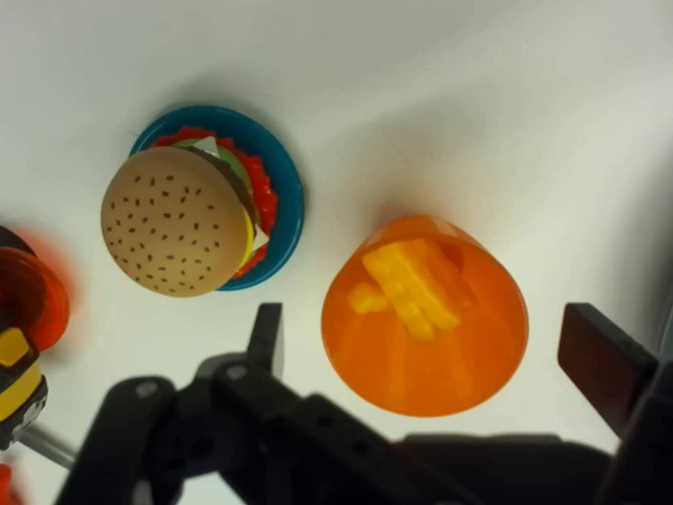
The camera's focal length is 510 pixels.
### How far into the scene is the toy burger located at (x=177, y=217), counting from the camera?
I'd estimate 20.9 cm.

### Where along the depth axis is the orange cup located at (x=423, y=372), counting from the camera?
It's roughly 22.8 cm from the lens.

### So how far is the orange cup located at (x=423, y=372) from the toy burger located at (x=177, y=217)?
12.4 cm

